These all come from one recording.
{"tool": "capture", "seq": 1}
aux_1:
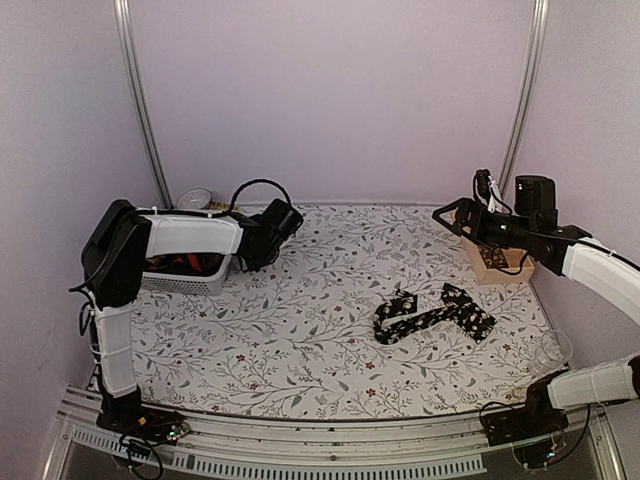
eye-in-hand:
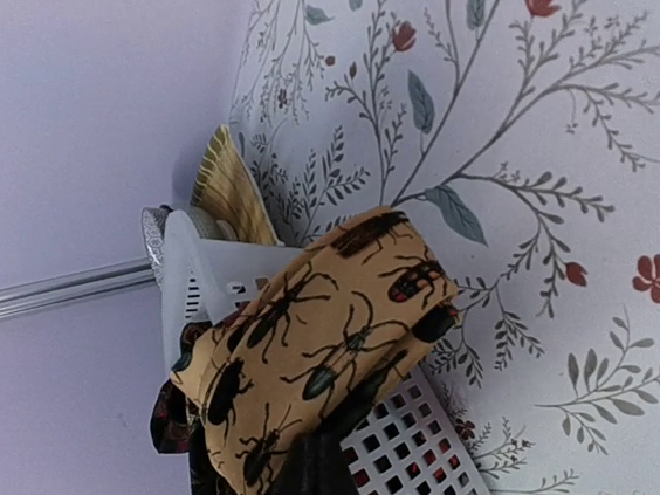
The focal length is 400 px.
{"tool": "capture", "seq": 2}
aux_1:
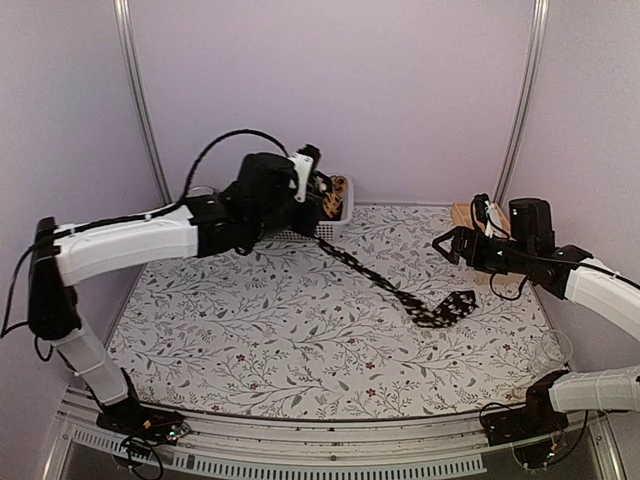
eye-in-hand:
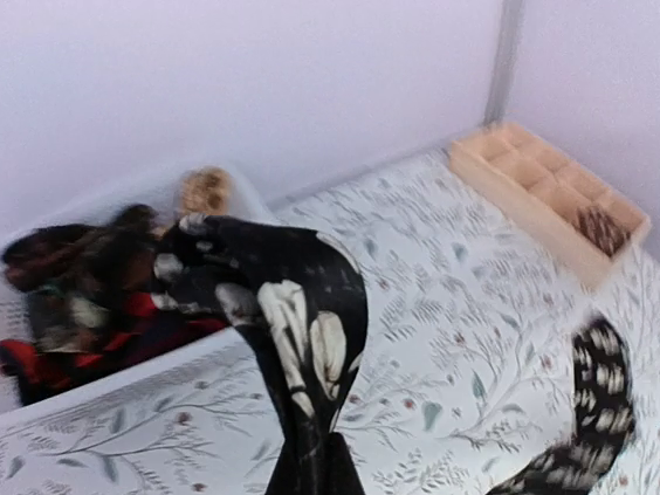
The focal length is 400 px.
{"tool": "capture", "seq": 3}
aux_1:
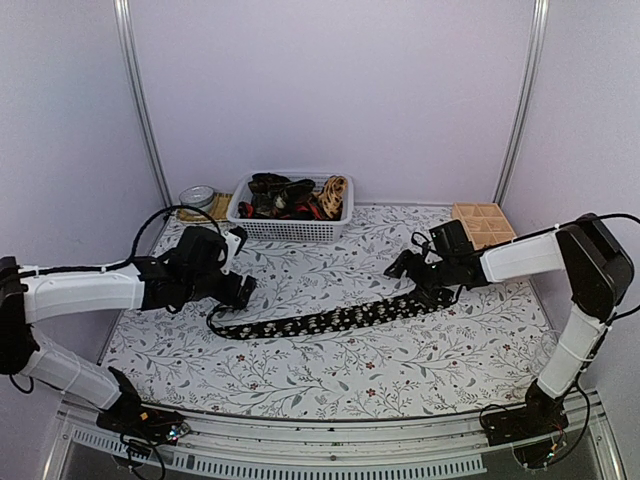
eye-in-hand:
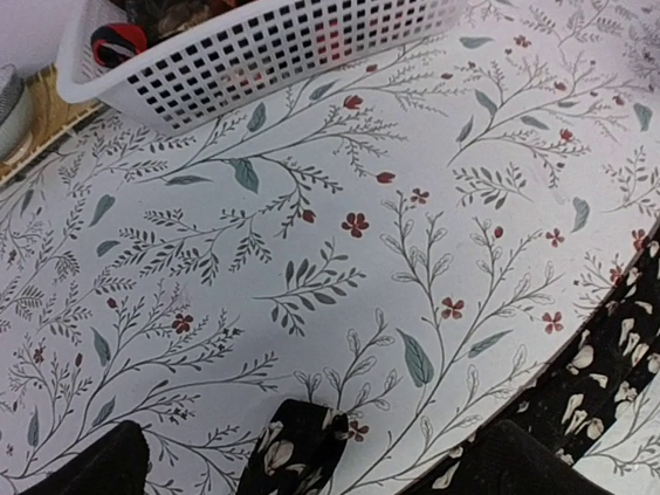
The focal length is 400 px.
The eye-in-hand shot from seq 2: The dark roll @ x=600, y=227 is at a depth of 17.3 inches.
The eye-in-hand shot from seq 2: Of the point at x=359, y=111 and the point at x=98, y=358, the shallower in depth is the point at x=98, y=358.
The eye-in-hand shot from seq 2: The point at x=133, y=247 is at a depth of 15.1 inches.
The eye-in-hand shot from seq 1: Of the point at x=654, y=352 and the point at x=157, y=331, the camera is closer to the point at x=654, y=352.
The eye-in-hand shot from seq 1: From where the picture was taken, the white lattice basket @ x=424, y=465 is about 6.2 inches away.
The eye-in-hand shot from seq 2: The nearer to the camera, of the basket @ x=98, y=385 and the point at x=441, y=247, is the basket @ x=98, y=385.
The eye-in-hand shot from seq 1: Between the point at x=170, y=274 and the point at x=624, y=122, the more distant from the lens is the point at x=170, y=274.
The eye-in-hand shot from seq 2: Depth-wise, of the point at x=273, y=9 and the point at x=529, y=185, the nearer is the point at x=273, y=9.
